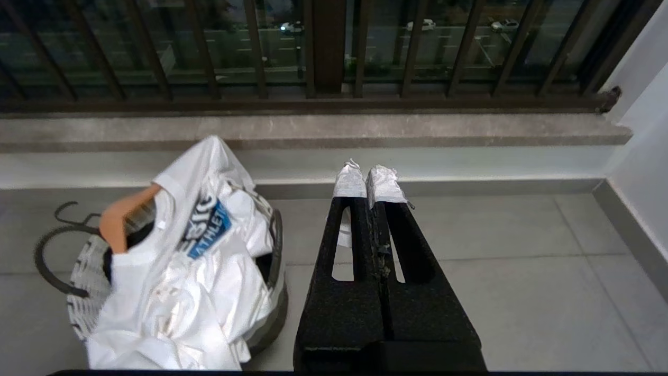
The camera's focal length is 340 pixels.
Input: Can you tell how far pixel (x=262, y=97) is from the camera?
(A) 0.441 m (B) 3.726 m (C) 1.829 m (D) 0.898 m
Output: (D)
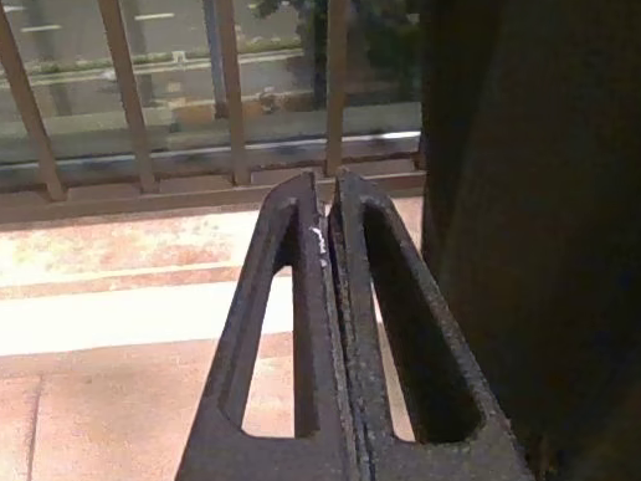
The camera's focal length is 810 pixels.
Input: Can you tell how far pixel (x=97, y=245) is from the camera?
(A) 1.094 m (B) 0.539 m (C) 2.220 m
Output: (A)
